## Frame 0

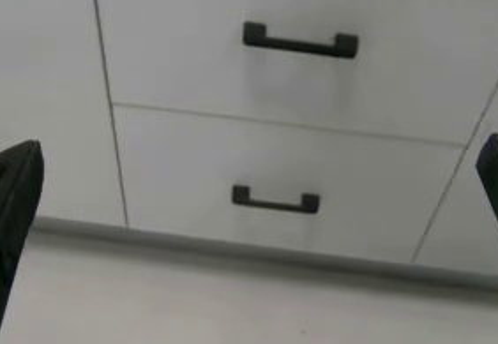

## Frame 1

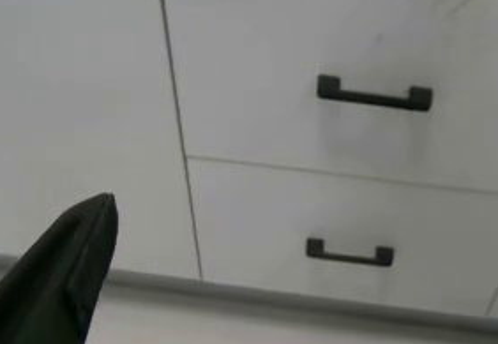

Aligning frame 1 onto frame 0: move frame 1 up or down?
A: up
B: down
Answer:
A: up
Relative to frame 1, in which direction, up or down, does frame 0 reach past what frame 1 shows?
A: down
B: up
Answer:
A: down
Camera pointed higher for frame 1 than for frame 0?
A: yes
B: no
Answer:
A: yes
